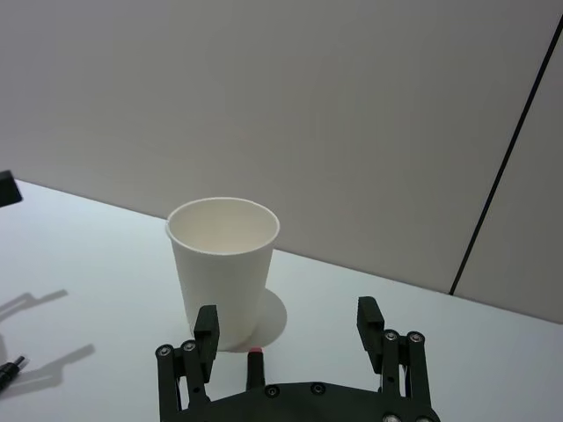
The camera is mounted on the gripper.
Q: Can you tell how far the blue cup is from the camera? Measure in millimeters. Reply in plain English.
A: I don't see the blue cup anywhere in the frame.
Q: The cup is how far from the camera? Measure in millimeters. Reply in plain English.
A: The image puts the cup at a depth of 234 mm.
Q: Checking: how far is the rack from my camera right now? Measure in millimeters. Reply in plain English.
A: This image doesn't seem to have a rack in it.
